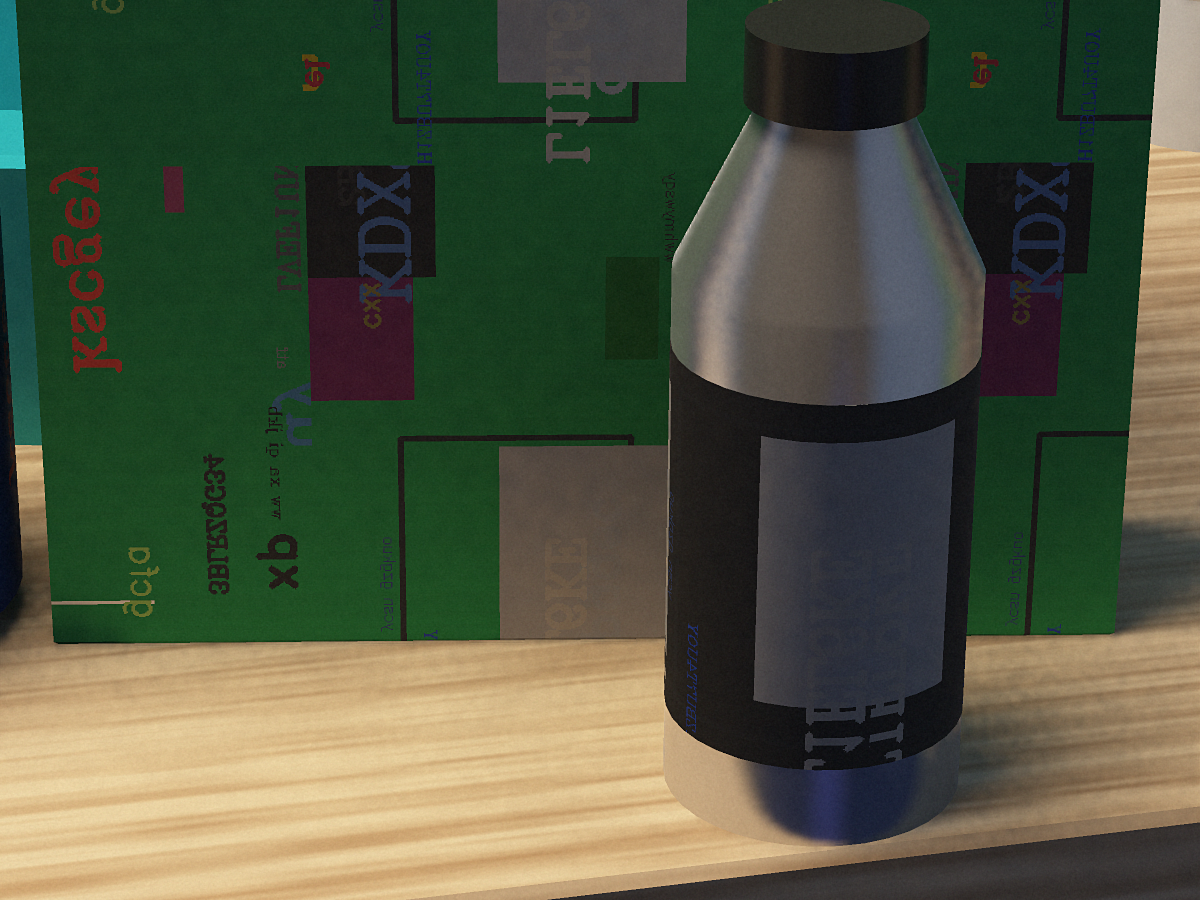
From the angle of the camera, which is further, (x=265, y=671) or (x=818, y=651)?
(x=265, y=671)

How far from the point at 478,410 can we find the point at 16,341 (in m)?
0.135

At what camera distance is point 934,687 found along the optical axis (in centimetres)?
63.8

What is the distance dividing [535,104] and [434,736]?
0.377 feet

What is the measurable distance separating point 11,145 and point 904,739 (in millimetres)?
391

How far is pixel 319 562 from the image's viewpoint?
701mm

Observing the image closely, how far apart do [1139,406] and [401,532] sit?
0.193 metres

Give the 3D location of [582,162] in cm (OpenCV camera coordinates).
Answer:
(-0.3, -5.1, 66.9)

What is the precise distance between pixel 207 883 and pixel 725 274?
13.5cm

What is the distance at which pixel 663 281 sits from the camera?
67.9cm

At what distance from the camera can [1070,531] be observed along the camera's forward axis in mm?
703

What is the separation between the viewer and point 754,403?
2.001 ft

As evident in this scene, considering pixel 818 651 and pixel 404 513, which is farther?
pixel 404 513

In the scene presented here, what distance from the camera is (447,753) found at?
670 millimetres

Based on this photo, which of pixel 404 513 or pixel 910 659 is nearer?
pixel 910 659

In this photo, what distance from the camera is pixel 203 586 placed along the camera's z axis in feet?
2.303

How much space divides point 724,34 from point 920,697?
12.2 centimetres

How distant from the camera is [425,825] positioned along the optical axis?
64.6 cm

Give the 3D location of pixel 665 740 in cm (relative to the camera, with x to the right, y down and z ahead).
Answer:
(1.2, 5.1, 65.8)

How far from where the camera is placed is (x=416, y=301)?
67.9 centimetres

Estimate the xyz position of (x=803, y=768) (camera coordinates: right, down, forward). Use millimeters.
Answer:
(34, 54, 635)
